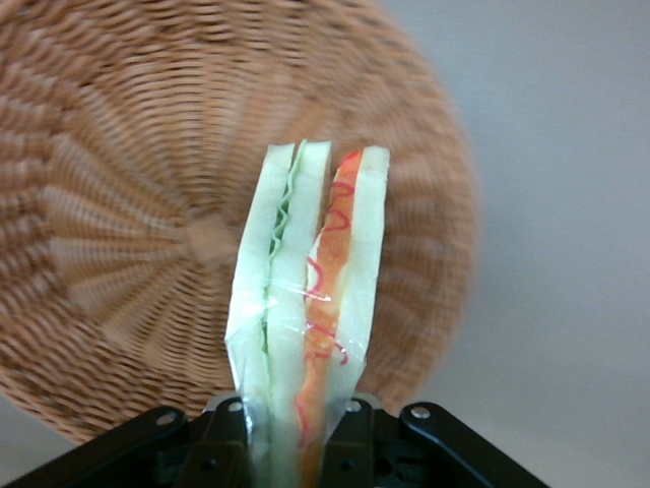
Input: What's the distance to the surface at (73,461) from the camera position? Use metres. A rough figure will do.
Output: 0.09 m
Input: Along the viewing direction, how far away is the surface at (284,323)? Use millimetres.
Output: 115 mm
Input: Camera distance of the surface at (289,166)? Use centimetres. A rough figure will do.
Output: 14 cm
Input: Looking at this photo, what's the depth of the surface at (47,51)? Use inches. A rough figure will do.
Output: 8 in
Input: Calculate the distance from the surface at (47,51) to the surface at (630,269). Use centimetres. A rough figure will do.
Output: 36 cm
